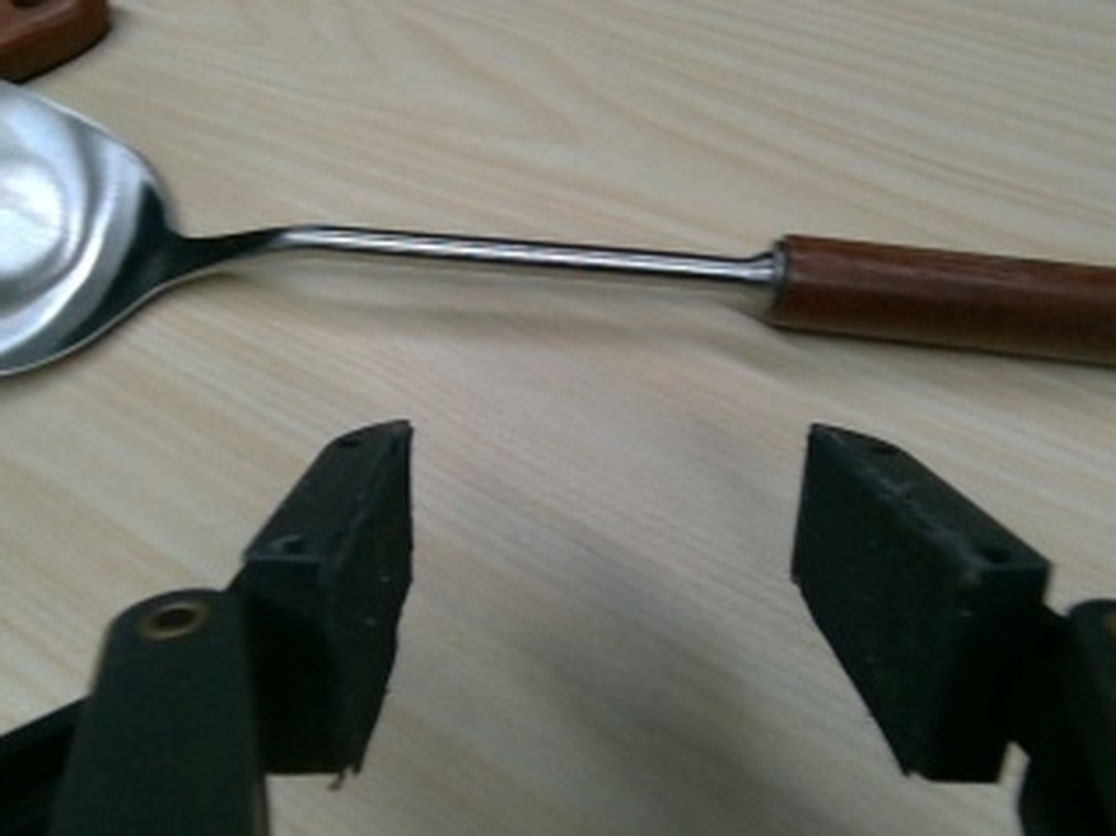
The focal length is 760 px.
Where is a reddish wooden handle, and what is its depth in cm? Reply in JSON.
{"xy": [1110, 316], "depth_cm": 14.2}
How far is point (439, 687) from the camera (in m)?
0.123
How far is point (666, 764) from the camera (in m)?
0.116
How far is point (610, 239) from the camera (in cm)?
17.1
